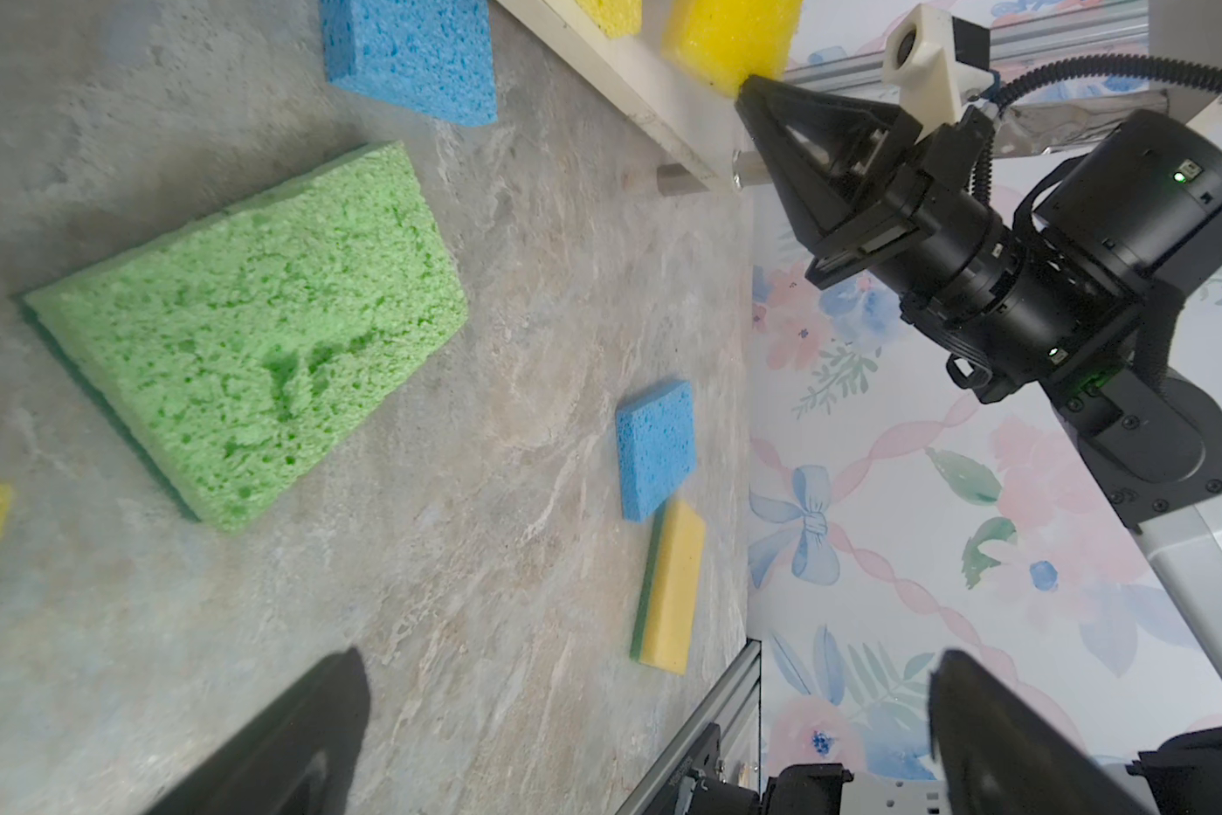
**Can you estimate how long the green sponge at (249, 330) is?**
I'd put the green sponge at (249, 330) at 11.4 centimeters.

